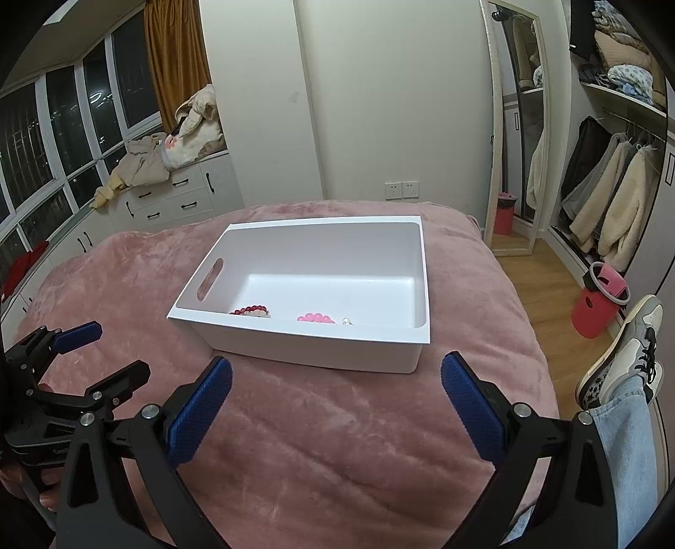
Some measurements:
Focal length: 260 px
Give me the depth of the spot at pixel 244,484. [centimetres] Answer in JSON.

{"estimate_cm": 19.9}

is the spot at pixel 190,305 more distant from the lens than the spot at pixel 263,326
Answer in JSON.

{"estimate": true}

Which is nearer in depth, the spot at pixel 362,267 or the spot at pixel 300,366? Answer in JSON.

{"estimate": "spot at pixel 300,366"}

